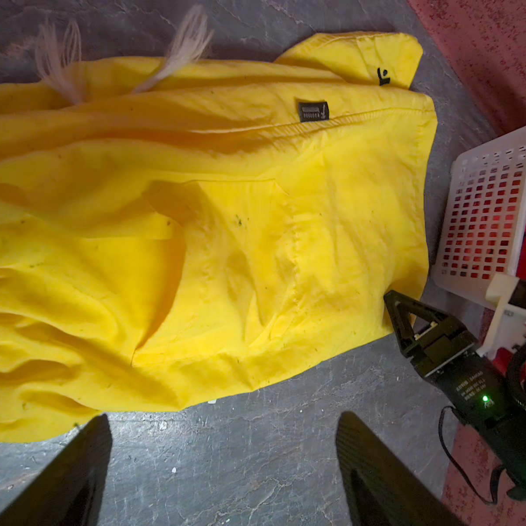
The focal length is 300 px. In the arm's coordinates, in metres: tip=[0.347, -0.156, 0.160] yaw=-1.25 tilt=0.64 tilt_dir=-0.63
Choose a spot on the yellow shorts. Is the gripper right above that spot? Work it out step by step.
Yellow shorts: at (216, 254)
Where the gripper would land: (130, 331)
Offset right in the image ≈ 0.059 m
Offset up in the image ≈ 0.042 m
Image right, in the arm's axes = (cos(yaw), sin(yaw)) = (cos(-1.25), sin(-1.25)) = (0.315, -0.949)
Image up, in the arm's axes = (-sin(yaw), cos(yaw)) = (0.949, 0.315)
Move = offset right × image right + offset up × image up = 0.059 × (0.315, -0.949) + 0.042 × (0.949, 0.315) = (0.058, -0.043) m
Target = tip + move = (0.347, -0.156) + (0.058, -0.043) = (0.405, -0.199) m
Length of the move = √(0.058² + (-0.043)²) = 0.072 m
Lined up (within 0.02 m)? 0.072 ≥ 0.02, so no
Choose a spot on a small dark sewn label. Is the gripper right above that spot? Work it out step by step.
Small dark sewn label: at (312, 111)
Where the gripper would land: (130, 331)
Offset right in the image ≈ 0.170 m
Offset up in the image ≈ 0.156 m
Image right, in the arm's axes = (cos(yaw), sin(yaw)) = (cos(-1.25), sin(-1.25)) = (0.315, -0.949)
Image up, in the arm's axes = (-sin(yaw), cos(yaw)) = (0.949, 0.315)
Move = offset right × image right + offset up × image up = 0.170 × (0.315, -0.949) + 0.156 × (0.949, 0.315) = (0.202, -0.112) m
Target = tip + move = (0.347, -0.156) + (0.202, -0.112) = (0.549, -0.268) m
Length of the move = √(0.202² + (-0.112)²) = 0.231 m
Lined up (within 0.02 m)? 0.231 ≥ 0.02, so no
